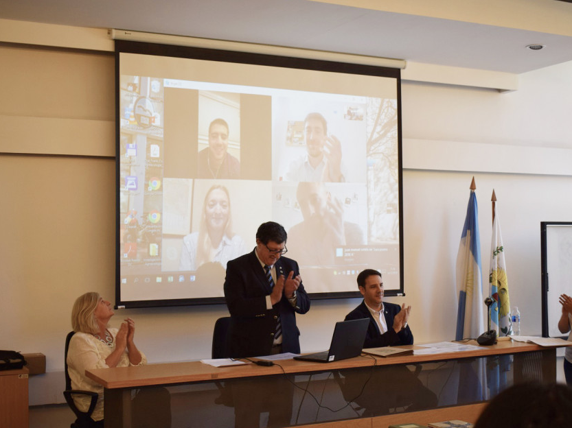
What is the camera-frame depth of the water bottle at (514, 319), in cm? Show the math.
Opposite edges: (515, 307), (515, 335)
Physical size across the view ≈ 25.0 cm
Apparent size = 335 − 307 = 28 px
Focal length ≈ 660 px
Distance from the camera = focal length × physical size ÷ apparent size = 660 × 25.0 ÷ 28 = 589.3 cm
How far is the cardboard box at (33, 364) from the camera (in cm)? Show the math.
Opposite edges: (34, 352), (34, 375)
Physical size across the view ≈ 16.4 cm
Apparent size = 375 − 352 = 23 px
Distance from the camera = focal length × physical size ÷ apparent size = 660 × 16.4 ÷ 23 = 470.6 cm
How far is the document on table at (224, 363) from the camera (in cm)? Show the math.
Opposite edges: (204, 364), (247, 362)
Physical size across the view ≈ 23.8 cm
Apparent size = √((247 − 204)² + (364 − 362)²) = 43 px
Distance from the camera = focal length × physical size ÷ apparent size = 660 × 23.8 ÷ 43 = 365.3 cm
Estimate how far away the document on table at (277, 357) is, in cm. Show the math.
Opposite edges: (252, 358), (297, 353)
Physical size across the view ≈ 26.0 cm
Apparent size = √((297 − 252)² + (358 − 353)²) = 45 px
Distance from the camera = focal length × physical size ÷ apparent size = 660 × 26.0 ÷ 45 = 381.3 cm
